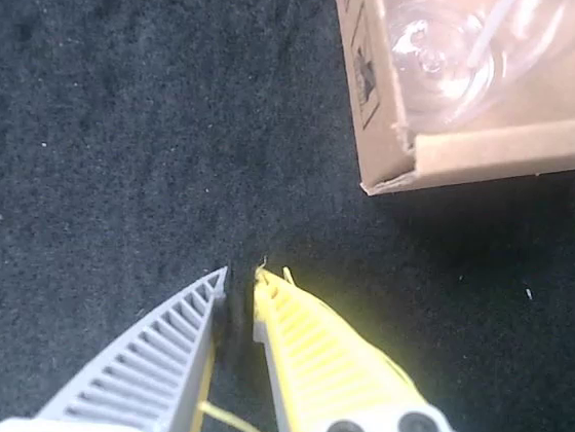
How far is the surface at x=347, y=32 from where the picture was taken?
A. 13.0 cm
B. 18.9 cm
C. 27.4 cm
A. 13.0 cm
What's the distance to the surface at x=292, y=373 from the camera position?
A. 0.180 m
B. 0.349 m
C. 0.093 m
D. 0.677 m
C. 0.093 m
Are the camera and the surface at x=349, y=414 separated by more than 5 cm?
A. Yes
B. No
A. Yes
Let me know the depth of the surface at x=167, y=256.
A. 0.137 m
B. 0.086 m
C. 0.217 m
A. 0.137 m
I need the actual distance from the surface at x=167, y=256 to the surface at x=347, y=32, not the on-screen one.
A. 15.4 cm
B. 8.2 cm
B. 8.2 cm
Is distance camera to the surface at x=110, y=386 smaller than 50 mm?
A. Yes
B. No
B. No
